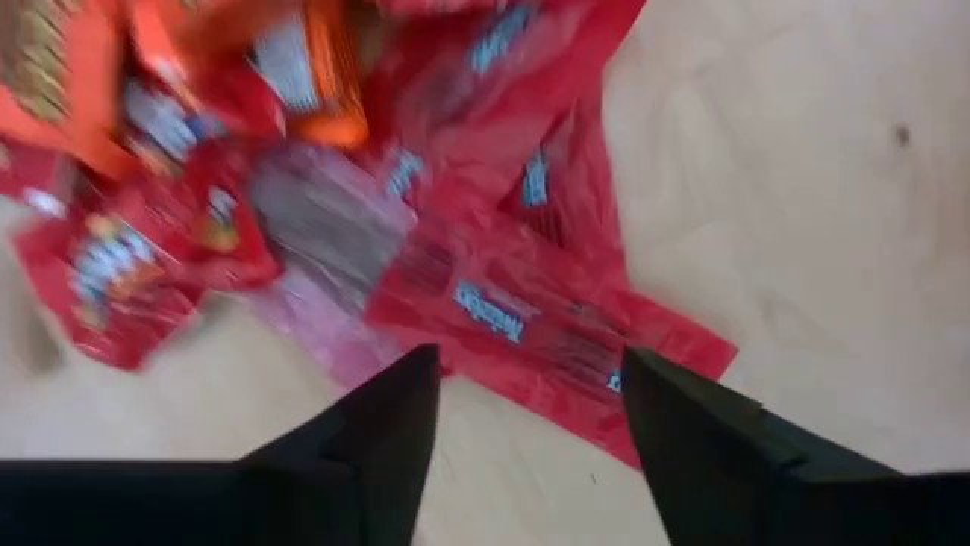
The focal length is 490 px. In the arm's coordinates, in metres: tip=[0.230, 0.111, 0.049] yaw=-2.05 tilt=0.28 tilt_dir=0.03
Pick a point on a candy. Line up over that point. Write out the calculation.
Candy: pixel (500, 310)
Spot straight below the gripper: (542, 317)
Error right in the picture ≈ -0.013 m
Error up in the picture ≈ 0.002 m
Picture right, in the arm's axes = (cos(yaw), sin(yaw)) = (cos(-2.05), sin(-2.05)) = (-0.461, -0.887)
Picture up, in the arm's axes = (-sin(yaw), cos(yaw)) = (0.887, -0.461)
Move = error right * picture right + error up * picture up = -0.013 * (-0.461, -0.887) + 0.002 * (0.887, -0.461) = (0.008, 0.011) m
Goal = tip + move = (0.230, 0.111) + (0.008, 0.011) = (0.238, 0.122) m
Distance to move = sqrt(0.008^2 + 0.011^2) = 0.014 m
Lined up before the move (within 0.02 m)? 0.014 < 0.02, so yes
